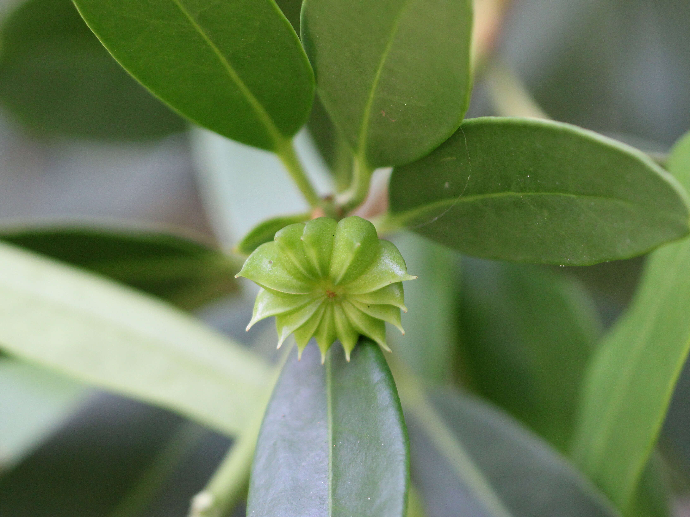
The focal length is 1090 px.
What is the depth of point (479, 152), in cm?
14.2
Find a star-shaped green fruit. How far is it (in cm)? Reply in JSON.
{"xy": [328, 282], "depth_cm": 14.7}
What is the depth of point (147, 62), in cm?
14.4
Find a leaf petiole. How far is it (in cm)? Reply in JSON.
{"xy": [297, 172], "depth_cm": 16.9}
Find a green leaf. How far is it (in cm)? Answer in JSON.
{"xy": [669, 299], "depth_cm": 16.7}
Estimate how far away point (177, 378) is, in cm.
18.4
